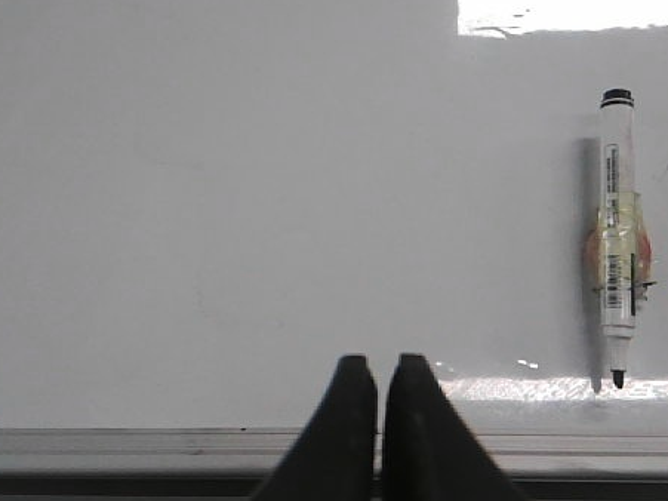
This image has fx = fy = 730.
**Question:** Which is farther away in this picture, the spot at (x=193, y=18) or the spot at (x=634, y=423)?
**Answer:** the spot at (x=193, y=18)

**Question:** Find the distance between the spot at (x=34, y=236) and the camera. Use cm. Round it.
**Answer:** 36 centimetres

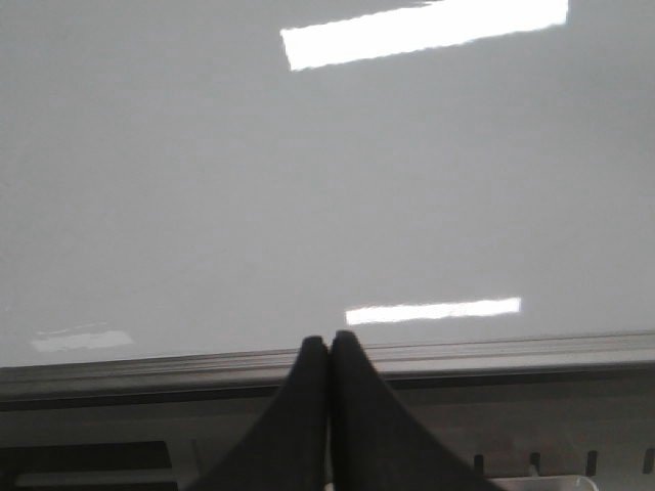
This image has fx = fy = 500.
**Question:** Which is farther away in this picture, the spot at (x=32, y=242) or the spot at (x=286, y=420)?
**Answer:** the spot at (x=32, y=242)

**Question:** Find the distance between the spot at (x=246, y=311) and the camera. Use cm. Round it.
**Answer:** 32 centimetres

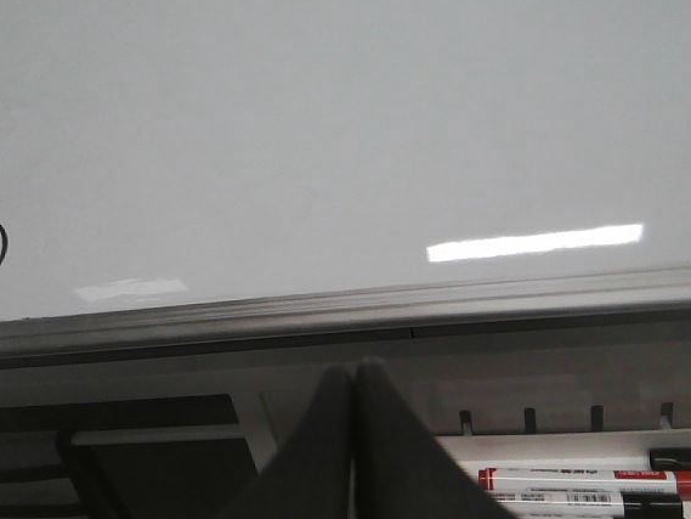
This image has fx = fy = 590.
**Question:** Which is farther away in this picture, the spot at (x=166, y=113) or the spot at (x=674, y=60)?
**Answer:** the spot at (x=166, y=113)

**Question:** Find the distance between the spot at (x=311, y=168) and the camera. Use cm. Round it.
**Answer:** 32 centimetres

